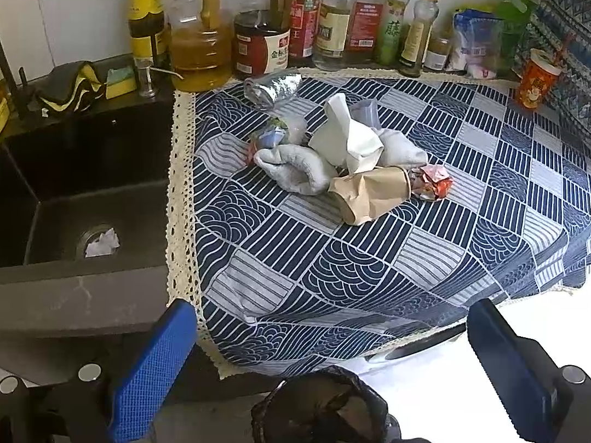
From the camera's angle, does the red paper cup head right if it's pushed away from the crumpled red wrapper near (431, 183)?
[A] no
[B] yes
B

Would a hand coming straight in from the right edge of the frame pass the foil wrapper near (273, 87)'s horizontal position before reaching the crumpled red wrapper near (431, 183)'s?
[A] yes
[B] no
B

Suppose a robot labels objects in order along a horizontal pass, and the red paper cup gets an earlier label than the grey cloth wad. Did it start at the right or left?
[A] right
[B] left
A

